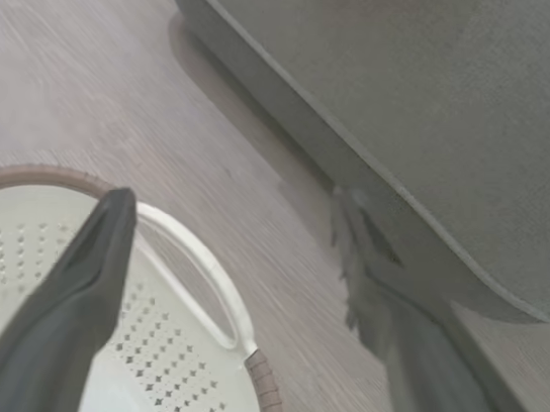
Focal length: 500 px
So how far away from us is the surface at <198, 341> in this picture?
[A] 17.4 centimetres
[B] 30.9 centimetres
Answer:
[B]
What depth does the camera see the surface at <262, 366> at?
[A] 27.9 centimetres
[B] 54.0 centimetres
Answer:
[A]
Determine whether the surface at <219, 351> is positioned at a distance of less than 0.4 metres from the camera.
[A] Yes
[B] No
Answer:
[A]
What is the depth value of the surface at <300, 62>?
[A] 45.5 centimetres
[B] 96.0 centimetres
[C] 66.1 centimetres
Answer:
[A]
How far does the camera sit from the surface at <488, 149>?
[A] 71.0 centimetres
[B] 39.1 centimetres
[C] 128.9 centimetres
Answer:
[B]
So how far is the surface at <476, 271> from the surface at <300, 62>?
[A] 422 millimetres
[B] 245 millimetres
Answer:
[B]
